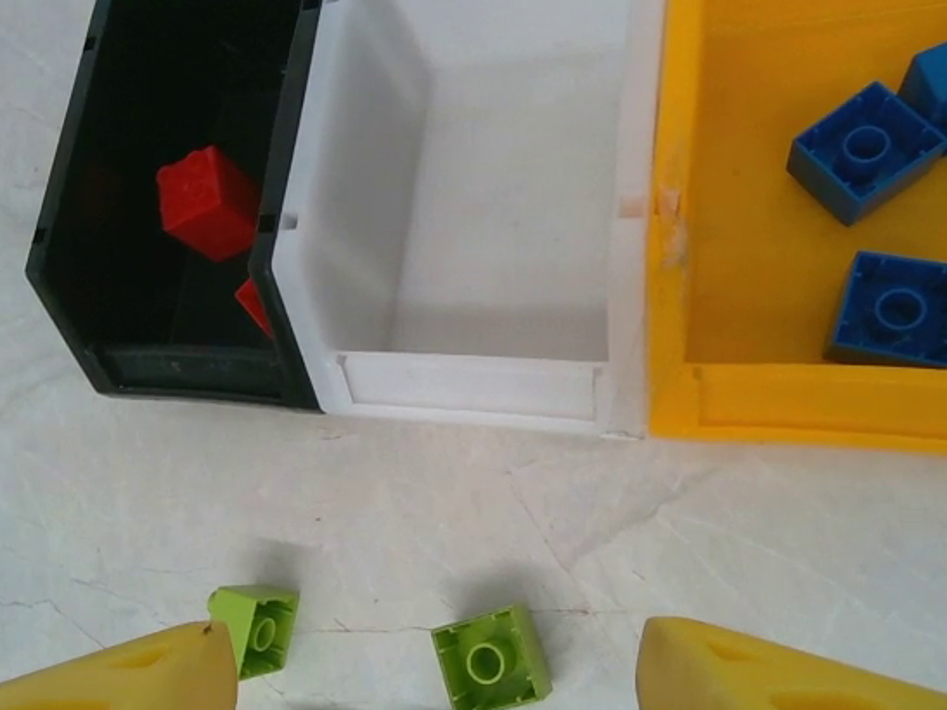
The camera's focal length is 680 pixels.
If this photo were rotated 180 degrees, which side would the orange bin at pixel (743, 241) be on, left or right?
left
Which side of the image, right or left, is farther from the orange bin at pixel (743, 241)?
left
